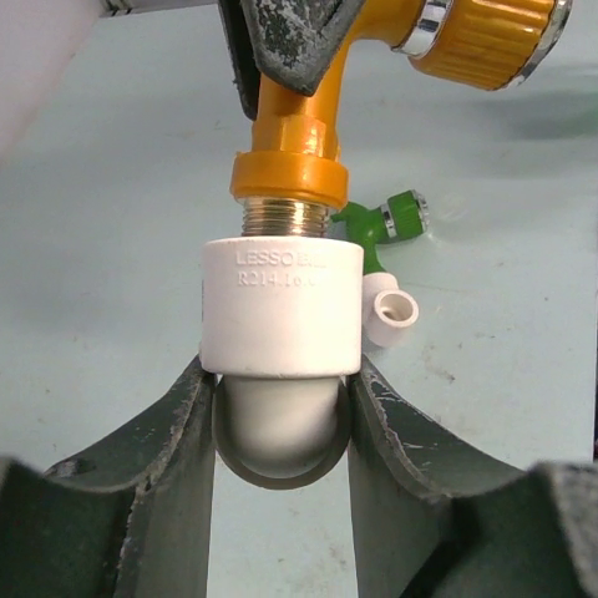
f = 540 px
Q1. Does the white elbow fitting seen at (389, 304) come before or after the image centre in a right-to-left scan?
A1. Before

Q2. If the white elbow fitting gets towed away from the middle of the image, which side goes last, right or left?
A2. Left

